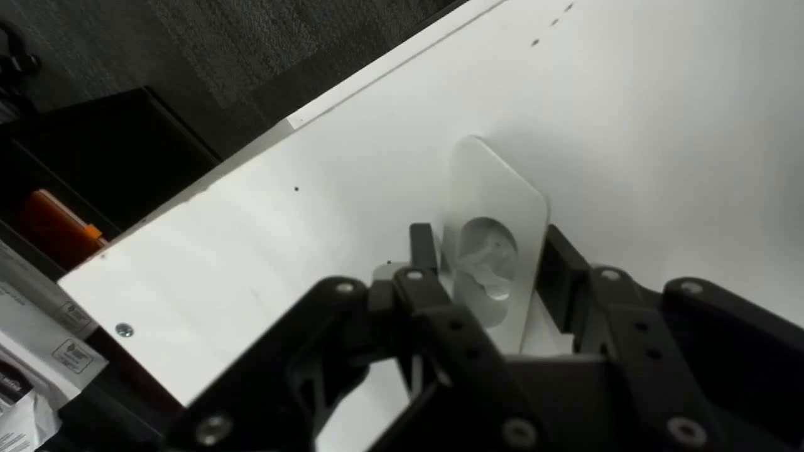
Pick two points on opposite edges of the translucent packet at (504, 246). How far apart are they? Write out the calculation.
True size ≈ 3.5 cm
Edge pixels: (441, 238), (541, 252)
Size in the image = √((541 − 441)² + (252 − 238)²) = 101 px
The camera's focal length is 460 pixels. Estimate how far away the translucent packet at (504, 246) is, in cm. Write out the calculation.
Depth = focal length × true size ÷ size in the image = 460 × 3.5 ÷ 101 = 15.9 cm
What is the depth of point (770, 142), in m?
0.149
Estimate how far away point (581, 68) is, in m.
0.144
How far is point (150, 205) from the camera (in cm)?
74.2
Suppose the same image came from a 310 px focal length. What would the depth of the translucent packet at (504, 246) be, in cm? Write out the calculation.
Depth = focal length × true size ÷ size in the image = 310 × 3.5 ÷ 101 = 10.7 cm
